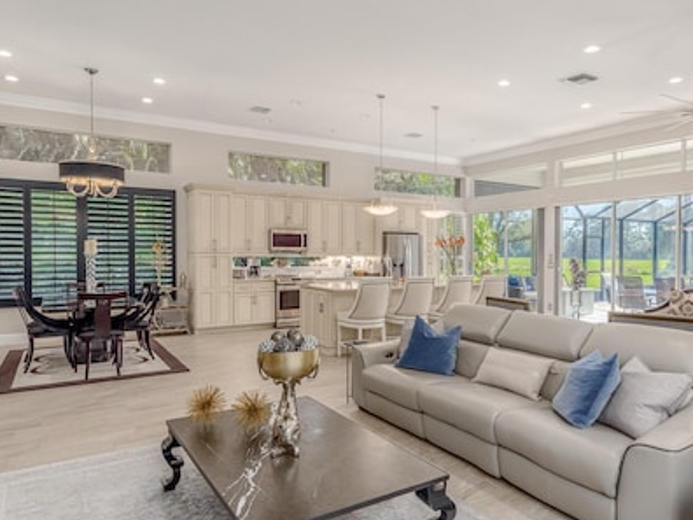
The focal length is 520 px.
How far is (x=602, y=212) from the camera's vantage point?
8.71m

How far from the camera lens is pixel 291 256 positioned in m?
9.38

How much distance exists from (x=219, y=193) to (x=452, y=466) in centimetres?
637

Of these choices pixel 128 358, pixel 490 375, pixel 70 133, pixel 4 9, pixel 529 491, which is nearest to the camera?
pixel 529 491

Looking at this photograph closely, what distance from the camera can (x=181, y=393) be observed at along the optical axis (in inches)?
198

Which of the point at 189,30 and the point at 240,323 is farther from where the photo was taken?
the point at 240,323

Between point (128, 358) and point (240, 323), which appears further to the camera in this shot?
point (240, 323)

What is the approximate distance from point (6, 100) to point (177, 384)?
4892 millimetres

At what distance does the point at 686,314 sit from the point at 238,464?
492 cm

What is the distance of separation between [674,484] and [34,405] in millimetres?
4840

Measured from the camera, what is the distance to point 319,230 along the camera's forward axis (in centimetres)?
950

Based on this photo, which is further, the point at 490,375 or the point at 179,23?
the point at 179,23

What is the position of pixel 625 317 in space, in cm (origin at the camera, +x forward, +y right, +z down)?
(365, 205, 42)

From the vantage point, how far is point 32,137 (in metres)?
7.71

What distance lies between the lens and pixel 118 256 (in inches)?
321

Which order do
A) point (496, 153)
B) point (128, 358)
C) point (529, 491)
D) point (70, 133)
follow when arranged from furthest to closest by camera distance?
point (496, 153), point (70, 133), point (128, 358), point (529, 491)

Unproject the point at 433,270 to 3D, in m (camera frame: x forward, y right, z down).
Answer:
(10.94, 1.87, 0.23)

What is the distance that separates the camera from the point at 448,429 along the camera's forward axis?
3348 millimetres

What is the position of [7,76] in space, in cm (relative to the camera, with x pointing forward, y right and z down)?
(660, -406, -222)

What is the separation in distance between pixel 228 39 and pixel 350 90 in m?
1.98

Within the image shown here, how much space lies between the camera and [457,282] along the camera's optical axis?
21.9 feet

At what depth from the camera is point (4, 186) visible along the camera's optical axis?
7.44 m

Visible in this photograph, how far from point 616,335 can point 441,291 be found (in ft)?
13.7
